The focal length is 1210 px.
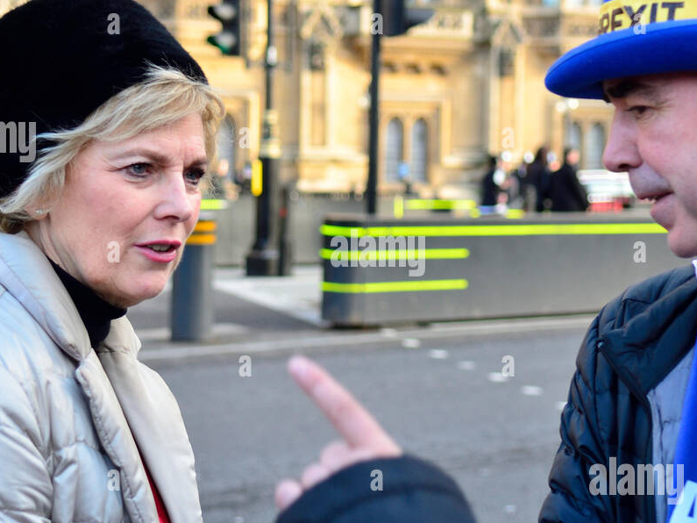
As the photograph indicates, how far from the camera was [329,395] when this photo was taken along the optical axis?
1083mm

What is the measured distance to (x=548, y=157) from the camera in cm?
2238

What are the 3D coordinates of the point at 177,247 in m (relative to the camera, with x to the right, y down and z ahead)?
(-0.30, -0.02, 2.16)

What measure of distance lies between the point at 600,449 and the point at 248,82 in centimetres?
2887

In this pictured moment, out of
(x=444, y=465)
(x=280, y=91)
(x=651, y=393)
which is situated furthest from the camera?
(x=280, y=91)

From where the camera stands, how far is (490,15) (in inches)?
1265

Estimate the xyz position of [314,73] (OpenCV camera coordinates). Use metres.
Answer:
(-0.85, -4.70, 30.38)

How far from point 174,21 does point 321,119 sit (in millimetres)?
4281

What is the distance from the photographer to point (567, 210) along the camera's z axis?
17.1 meters

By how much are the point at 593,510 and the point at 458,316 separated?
10.6 metres

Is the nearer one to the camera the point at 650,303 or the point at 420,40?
the point at 650,303

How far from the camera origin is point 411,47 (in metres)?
31.4

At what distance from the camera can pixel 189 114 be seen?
2085 millimetres

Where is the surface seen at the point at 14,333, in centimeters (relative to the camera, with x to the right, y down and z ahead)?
(-50, 11, 183)

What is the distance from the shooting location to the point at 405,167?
3100 centimetres

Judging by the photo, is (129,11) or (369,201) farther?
(369,201)

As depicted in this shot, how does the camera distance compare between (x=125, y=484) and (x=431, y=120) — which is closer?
(x=125, y=484)

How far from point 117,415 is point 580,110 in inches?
1265

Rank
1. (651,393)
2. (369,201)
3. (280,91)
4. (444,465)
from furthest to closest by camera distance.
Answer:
(280,91) → (369,201) → (444,465) → (651,393)

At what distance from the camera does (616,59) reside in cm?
186

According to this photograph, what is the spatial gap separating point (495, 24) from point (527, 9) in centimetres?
127

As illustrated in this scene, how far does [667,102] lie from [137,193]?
881mm

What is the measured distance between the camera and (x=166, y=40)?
2.04 m
